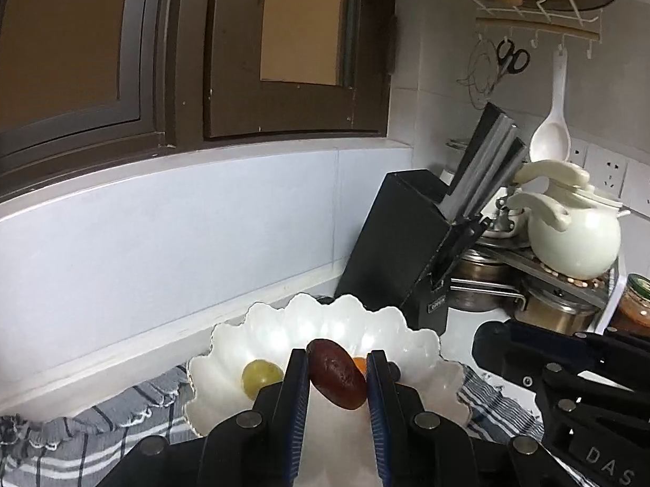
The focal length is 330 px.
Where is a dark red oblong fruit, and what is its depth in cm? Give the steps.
Pixel: (333, 371)
Edges: (308, 343), (361, 405)
Size in the image = √((361 - 308)² + (405 - 343)²) = 82 px
Real size ≈ 3.1 cm
Depth = focal length · real size / size in the image = 330 · 3.1 / 82 = 12.5 cm
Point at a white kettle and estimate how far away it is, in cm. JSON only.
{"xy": [583, 226], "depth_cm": 33.6}
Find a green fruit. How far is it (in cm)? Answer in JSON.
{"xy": [260, 374], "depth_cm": 32.5}
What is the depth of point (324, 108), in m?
0.471
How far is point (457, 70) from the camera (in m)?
0.510
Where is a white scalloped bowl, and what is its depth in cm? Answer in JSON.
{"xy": [339, 474], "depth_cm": 27.0}
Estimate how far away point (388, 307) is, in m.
0.410
